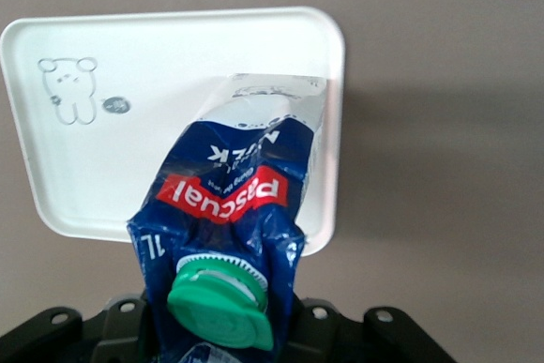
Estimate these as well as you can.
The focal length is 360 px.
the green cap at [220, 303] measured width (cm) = 3.1
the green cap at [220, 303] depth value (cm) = 10.5
